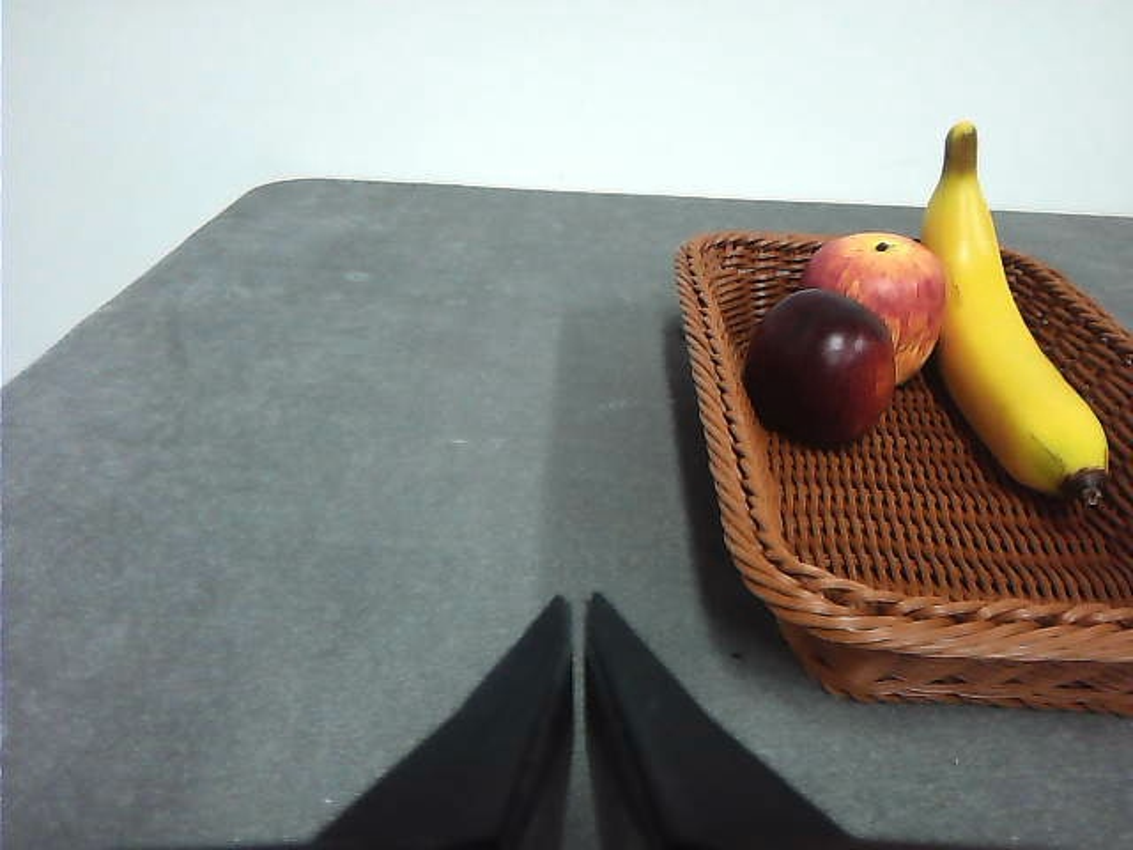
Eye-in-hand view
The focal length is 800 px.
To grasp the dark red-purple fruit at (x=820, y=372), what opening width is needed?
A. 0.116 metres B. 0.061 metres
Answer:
B
